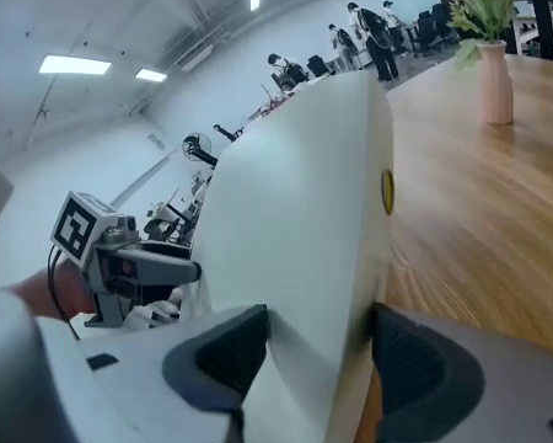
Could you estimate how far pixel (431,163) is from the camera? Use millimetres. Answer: 208 mm
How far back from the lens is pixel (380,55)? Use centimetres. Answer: 220.9 cm
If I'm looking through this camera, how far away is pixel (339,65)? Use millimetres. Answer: 4058 mm
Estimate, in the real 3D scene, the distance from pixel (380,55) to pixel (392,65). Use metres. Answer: 0.295 m
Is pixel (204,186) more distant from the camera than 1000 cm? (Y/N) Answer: N
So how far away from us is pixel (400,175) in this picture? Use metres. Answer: 0.241 m
